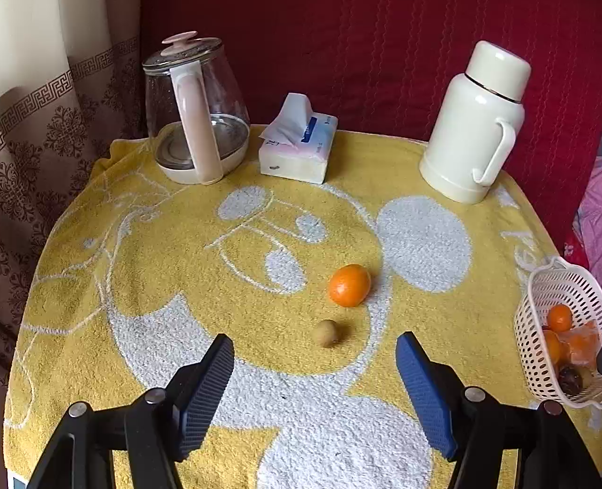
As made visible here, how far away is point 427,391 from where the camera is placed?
0.077 m

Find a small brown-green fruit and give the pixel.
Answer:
(327,333)

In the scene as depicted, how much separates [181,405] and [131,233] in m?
0.313

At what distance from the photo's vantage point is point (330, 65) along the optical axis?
0.727 metres

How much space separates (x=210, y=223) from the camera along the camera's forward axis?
0.337 meters

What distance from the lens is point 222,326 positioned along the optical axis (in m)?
0.264

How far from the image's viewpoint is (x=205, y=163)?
313mm

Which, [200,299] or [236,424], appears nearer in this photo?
[236,424]

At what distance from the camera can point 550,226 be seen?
0.864 meters

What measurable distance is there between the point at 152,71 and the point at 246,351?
33.2 cm

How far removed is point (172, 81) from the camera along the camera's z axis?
0.893 feet

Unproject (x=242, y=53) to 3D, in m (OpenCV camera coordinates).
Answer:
(-0.181, -0.579, 0.727)

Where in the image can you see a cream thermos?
(473, 121)

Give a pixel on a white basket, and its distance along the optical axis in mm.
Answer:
[553, 281], 250 mm

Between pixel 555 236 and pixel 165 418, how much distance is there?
4.584 ft

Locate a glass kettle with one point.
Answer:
[195, 107]

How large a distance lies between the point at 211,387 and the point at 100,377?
229mm

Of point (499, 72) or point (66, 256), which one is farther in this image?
point (66, 256)

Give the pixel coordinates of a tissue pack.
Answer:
(299, 144)

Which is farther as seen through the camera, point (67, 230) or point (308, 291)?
point (67, 230)

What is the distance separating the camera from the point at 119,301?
0.268 metres

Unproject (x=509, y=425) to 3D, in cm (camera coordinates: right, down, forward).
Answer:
(6.1, 5.2, 5.6)
